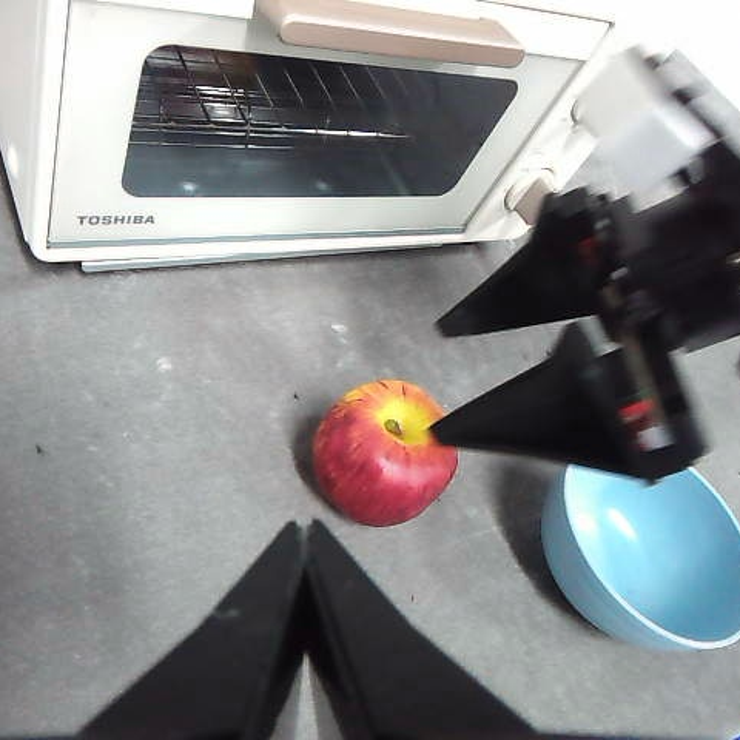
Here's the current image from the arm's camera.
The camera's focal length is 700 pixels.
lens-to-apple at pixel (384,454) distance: 13.3 in
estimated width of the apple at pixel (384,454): 3.0 in
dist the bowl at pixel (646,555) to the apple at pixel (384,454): 7.9 in
